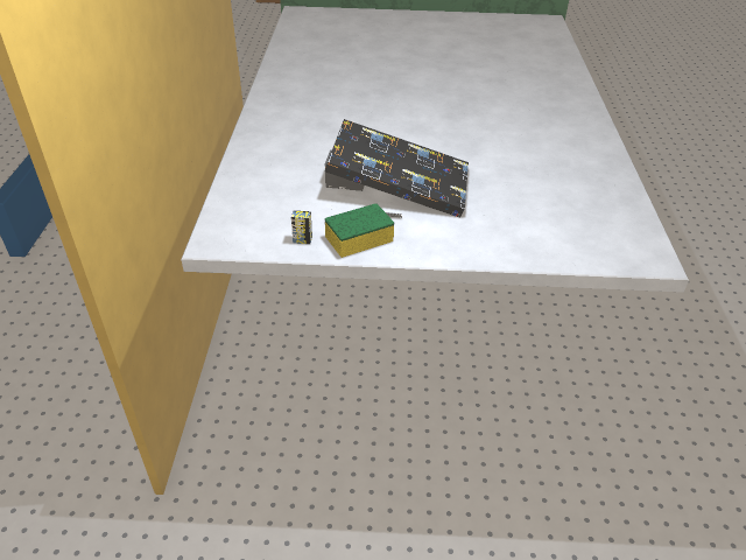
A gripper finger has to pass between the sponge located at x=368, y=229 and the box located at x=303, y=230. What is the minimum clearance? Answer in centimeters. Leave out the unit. 2.2
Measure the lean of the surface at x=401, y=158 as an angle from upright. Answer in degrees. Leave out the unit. 74
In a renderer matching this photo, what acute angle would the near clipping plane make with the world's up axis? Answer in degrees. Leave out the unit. 41
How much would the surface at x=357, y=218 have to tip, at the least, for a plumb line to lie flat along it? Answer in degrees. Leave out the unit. 90
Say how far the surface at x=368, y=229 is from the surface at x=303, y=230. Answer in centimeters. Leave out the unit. 10.9
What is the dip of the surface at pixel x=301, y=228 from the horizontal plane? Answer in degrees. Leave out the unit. 90
